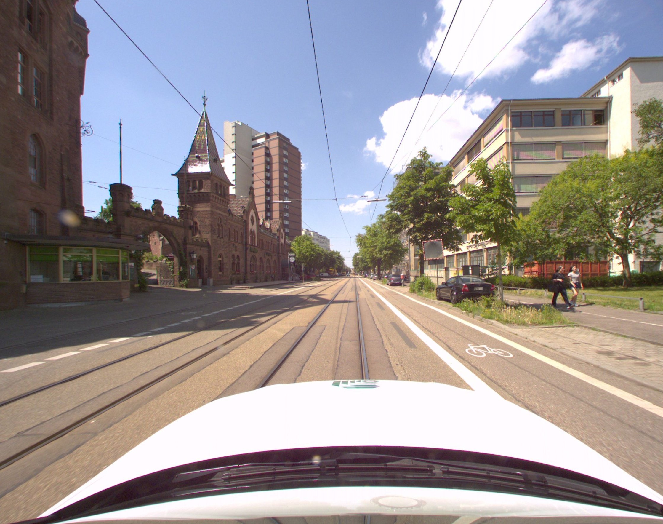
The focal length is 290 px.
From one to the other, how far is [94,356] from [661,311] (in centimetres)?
1538

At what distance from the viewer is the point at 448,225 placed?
21.2 meters

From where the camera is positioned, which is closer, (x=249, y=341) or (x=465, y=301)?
(x=249, y=341)

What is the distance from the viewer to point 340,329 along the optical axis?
7.72 metres

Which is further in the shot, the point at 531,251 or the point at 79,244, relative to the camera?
the point at 531,251

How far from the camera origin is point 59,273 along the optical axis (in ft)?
53.4

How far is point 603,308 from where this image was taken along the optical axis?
9478 mm

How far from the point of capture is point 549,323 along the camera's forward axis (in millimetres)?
7830

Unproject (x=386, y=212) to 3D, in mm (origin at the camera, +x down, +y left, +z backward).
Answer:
(-4036, -4633, -23633)

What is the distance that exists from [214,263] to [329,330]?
2696 centimetres

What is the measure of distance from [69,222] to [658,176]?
95.8 feet

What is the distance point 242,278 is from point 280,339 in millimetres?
33896

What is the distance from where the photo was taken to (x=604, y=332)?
649cm

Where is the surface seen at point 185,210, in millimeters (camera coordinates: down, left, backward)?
(-4650, 13378, -27699)

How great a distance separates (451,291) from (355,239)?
45.2 m

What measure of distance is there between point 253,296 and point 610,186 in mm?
22495

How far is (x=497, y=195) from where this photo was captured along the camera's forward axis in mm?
9658

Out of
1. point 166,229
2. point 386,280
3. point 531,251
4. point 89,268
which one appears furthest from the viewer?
point 386,280

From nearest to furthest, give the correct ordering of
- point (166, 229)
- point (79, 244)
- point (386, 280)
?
point (79, 244)
point (166, 229)
point (386, 280)

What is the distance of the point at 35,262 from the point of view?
14.3 m

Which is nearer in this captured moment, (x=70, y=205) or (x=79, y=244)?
(x=79, y=244)

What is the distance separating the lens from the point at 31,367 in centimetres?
535

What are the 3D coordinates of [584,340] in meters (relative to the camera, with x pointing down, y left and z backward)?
(1.73, -5.70, -6.00)
